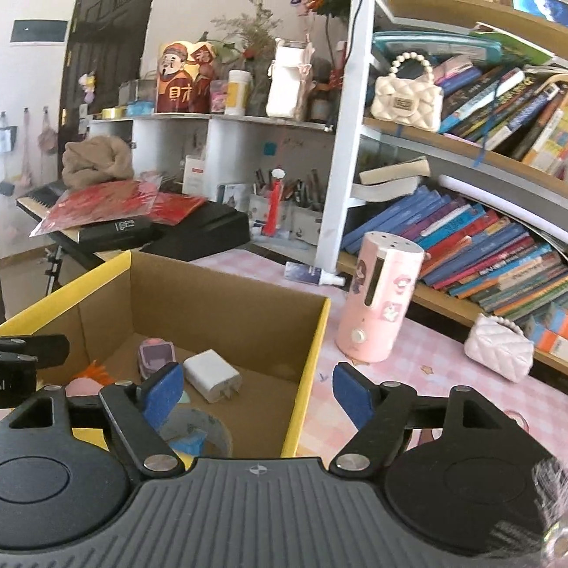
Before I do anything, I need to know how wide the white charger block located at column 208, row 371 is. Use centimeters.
About 5.8 cm.
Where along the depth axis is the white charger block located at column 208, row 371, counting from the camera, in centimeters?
Somewhere near 32.9 cm.
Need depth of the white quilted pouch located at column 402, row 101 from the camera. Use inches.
About 17.4 in from the camera.
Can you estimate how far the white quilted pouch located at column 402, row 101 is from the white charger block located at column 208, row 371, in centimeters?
I'd say 51.2 cm.
